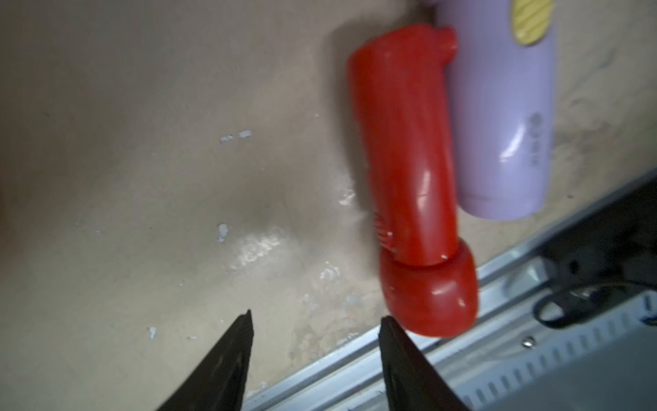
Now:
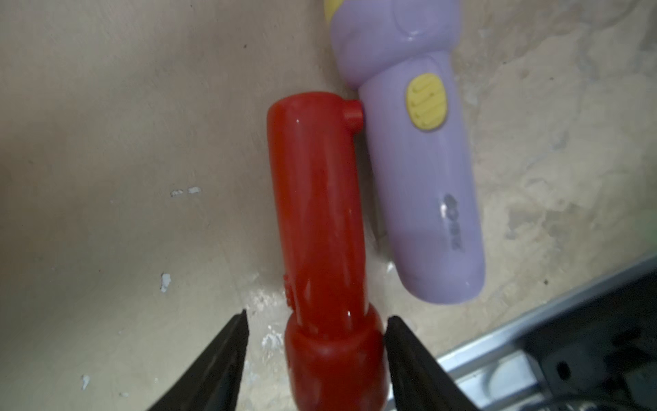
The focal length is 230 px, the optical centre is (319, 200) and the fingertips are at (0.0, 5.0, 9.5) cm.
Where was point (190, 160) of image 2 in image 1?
[238, 101]
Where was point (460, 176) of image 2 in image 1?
[551, 92]
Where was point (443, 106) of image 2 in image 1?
[548, 12]
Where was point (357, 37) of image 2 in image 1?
out of view
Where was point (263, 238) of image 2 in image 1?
[321, 179]
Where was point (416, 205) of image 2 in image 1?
[503, 126]
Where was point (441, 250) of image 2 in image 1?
[518, 169]
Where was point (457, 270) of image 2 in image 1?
[529, 186]
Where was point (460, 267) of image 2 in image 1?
[532, 183]
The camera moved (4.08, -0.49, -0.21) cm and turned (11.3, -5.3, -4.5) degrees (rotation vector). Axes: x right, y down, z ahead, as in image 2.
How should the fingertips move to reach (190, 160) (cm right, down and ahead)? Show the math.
Match in image 1: (238, 101)
Lens distortion: small
Corrected for the turn = (238, 101) rotated by (-11.3, 5.3, 4.5) degrees = (271, 148)
Parallax in x = 271 - 190 = 81 px
Pixels from centre = 271 - 319 = -48 px
Depth = (focal length * move right - pixels from centre * move ahead) / parallax = (230 * 4.08 - (-48) * (-0.21)) / 81 = (938.4 - 10.08) / 81 = 928.32 / 81 = 11.5 cm
Right of the camera = (x - centre x) * depth / focal length = (190 - 319) * 11.5 / 230 = -6.5 cm
Down from the camera = (y - centre y) * depth / focal length = (160 - 200) * 11.5 / 230 = -2.0 cm
From the fingertips = (right, down, depth) - fingertips = (-6.5, -2.0, 11.5) - (0.0, 5.0, 9.5) = (-6.5, -7.0, 2.0) cm
Between the fingers? no
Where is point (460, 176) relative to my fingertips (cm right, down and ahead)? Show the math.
Match in image 1: (551, 92)
Lens distortion: small
Corrected for the turn = (551, 92) rotated by (-11.3, 5.3, 4.5) degrees = (587, 155)
Parallax in x = 587 - 460 = 127 px
Pixels from centre = 587 - 319 = 268 px
Depth = (focal length * move right - pixels from centre * move ahead) / parallax = (230 * 4.08 - 268 * (-0.21)) / 127 = (938.4 - (-56.28)) / 127 = 994.68 / 127 = 7.8 cm
Right of the camera = (x - centre x) * depth / focal length = (460 - 319) * 7.8 / 230 = 4.8 cm
Down from the camera = (y - centre y) * depth / focal length = (176 - 200) * 7.8 / 230 = -0.8 cm
From the fingertips = (right, down, depth) - fingertips = (4.8, -0.8, 7.8) - (0.0, 5.0, 9.5) = (4.8, -5.8, -1.7) cm
Between the fingers? no
